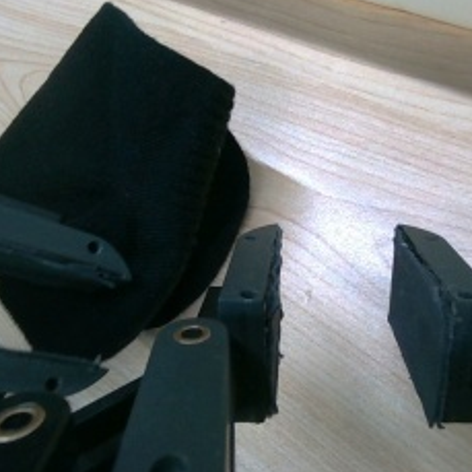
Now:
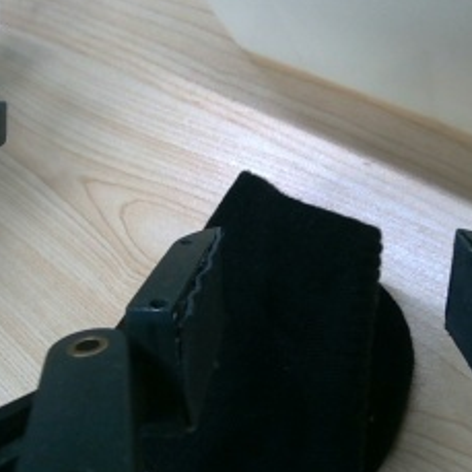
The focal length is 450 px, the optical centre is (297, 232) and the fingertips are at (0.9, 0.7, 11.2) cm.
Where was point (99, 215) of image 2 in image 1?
[2, 86]
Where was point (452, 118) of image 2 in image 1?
out of view
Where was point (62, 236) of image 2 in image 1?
out of view
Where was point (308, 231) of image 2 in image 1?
[158, 70]
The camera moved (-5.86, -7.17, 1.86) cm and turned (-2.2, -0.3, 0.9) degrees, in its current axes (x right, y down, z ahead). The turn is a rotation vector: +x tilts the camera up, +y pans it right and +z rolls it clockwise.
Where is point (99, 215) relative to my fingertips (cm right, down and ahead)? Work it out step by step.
Same point in image 1: (2, 86)
Lens distortion: small
Corrected for the turn = (2, 86) rotated by (2.2, 0.3, -0.9) degrees = (-1, 72)
Disparity in y = 72 − 215 = -143 px
Pixels from centre = 72 − 232 = -160 px
Depth = (focal length × move down − pixels from centre × move ahead) / disparity = (450 × (-7.17) − (-160) × 1.86) / (-143) = (-3226.5 − (-297.6)) / (-143) = -2928.9 / (-143) = 20.5 cm
Right of the camera = (x − centre x) × depth / focal length = (99 − 297) × 20.5 / 450 = -9.0 cm
Down from the camera = (y − centre y) × depth / focal length = (215 − 232) × 20.5 / 450 = -0.8 cm
From the fingertips = (right, down, depth) − fingertips = (-9.0, -0.8, 20.5) − (0.9, 0.7, 11.2) = (-9.9, -1.5, 9.3) cm
Between the fingers? no
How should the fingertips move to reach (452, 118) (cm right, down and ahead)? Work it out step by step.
Same point in image 1: out of view, so can't triangulate
Estimated depth ≈ 15.2 cm
Right of the camera = (x − centre x) × depth / focal length = (452 − 297) × 15.2 / 450 = 5.2 cm
Down from the camera = (y − centre y) × depth / focal length = (118 − 232) × 15.2 / 450 = -3.9 cm
From the fingertips = (right, down, depth) − fingertips = (5.2, -3.9, 15.2) − (0.9, 0.7, 11.2) = (4.3, -4.6, 4.0) cm
Between the fingers? no
